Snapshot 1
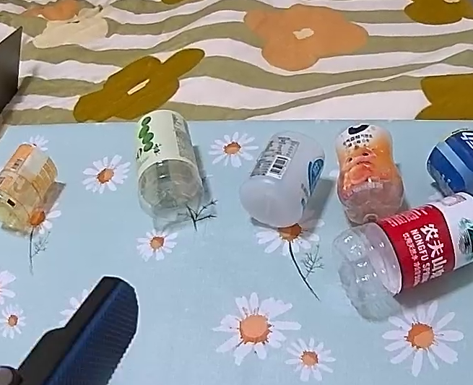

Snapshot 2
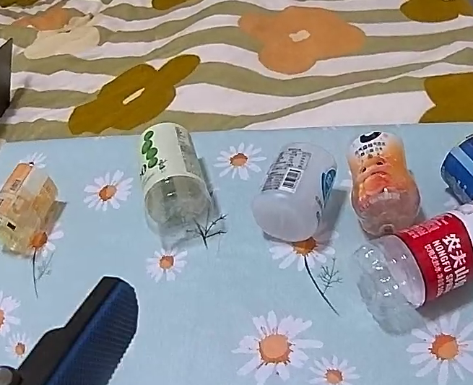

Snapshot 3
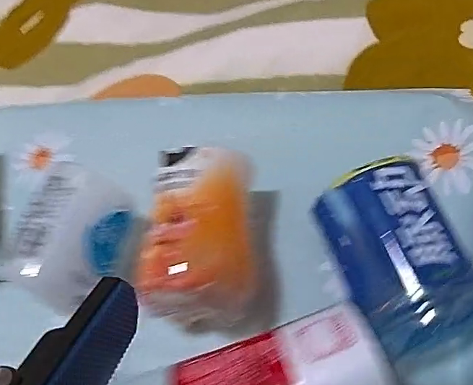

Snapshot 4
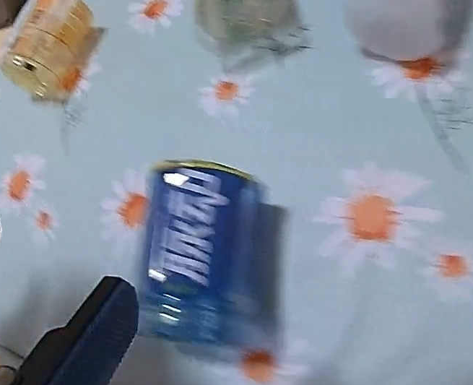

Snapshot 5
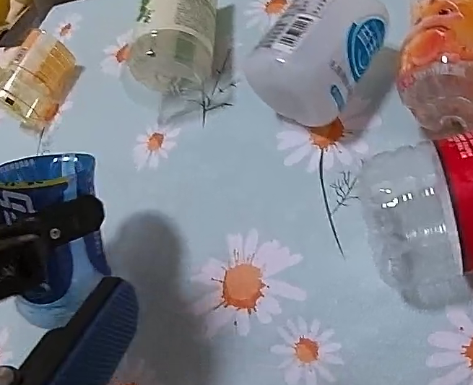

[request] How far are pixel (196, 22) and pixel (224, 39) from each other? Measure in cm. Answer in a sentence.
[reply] I get 5 cm.
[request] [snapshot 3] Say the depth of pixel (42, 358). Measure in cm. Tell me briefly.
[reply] About 8 cm from the camera.
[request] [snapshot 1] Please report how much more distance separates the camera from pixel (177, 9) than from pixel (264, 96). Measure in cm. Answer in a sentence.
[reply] I'd say 35 cm.
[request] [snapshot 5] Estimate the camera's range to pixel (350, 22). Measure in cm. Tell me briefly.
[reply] About 22 cm from the camera.
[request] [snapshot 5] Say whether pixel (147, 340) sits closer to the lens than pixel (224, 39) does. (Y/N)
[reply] Y
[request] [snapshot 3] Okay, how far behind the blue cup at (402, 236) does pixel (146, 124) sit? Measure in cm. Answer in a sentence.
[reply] Depth difference is 13 cm.
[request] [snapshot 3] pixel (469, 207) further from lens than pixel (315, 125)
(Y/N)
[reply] N
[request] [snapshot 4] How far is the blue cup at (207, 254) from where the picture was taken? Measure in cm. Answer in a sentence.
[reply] The camera is 20 cm from the blue cup at (207, 254).
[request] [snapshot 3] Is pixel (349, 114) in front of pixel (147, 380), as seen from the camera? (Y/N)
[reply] N
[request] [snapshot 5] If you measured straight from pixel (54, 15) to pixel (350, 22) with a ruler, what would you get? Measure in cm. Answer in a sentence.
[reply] My estimate is 45 cm.
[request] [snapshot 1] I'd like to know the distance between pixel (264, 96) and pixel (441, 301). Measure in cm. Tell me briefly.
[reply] About 58 cm apart.
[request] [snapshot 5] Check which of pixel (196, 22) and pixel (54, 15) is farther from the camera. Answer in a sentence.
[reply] Pixel (54, 15) is farther.
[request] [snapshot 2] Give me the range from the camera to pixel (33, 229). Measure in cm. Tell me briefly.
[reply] Depth: 44 cm.
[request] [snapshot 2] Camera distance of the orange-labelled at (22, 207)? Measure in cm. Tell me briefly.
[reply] 43 cm, roughly.
